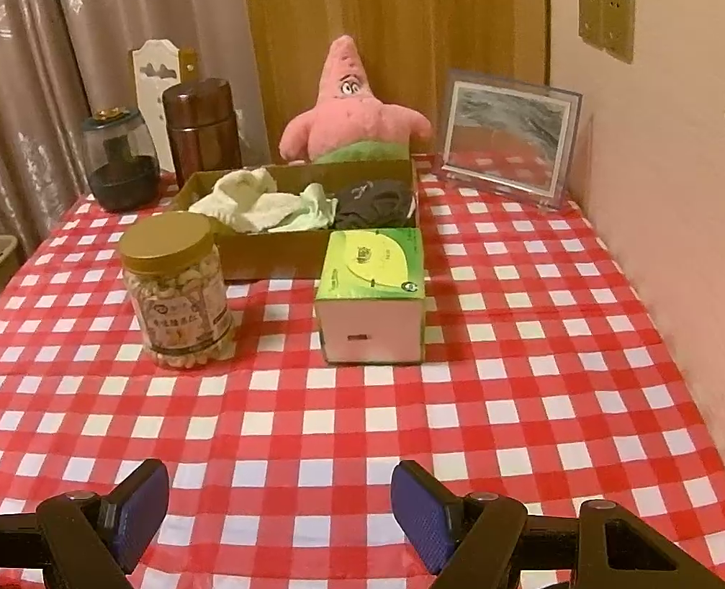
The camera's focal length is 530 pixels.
The spot at pixel (314, 78) from the spot at pixel (671, 351), distance, in cm? Leave out the unit.
68.5
Which has the larger distance to the camera, the spot at pixel (50, 306) or the spot at pixel (366, 436)?
spot at pixel (50, 306)
Q: distance between the spot at pixel (132, 38) and the spot at pixel (199, 324), in cm? Leave out the unit.
149.2
